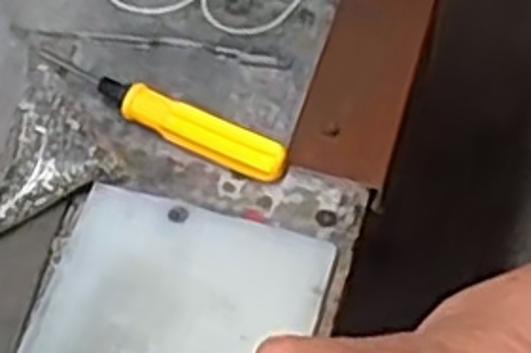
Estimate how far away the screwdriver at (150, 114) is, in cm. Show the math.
Edge pixels: (39, 55), (286, 161)
Actual size across the line of sight ~ 10.7 cm
Size in the image = sqrt((286 - 39)**2 + (161 - 55)**2) = 269 px
Focal length ~ 1090 px
Depth = focal length * actual size / size in the image = 1090 * 10.7 / 269 = 43.4 cm
